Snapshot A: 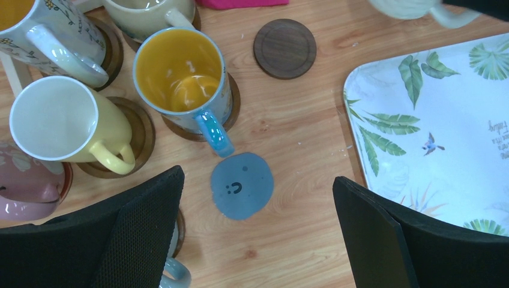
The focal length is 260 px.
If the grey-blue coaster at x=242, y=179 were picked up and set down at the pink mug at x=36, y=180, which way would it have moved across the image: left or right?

left

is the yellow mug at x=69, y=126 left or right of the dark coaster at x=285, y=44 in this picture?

left

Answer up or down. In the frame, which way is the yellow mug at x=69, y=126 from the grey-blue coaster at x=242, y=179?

up

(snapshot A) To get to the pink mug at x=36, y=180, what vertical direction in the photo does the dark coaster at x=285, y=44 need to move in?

down

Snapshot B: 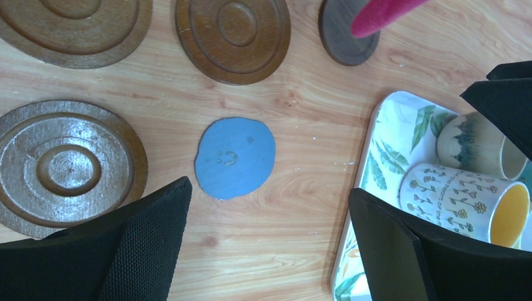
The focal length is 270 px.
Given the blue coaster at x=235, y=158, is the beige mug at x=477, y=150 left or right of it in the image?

right

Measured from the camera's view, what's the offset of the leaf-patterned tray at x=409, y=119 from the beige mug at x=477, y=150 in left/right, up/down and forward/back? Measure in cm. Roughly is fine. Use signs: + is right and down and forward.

[-7, -4, 3]

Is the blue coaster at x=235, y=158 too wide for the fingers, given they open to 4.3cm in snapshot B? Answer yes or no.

yes

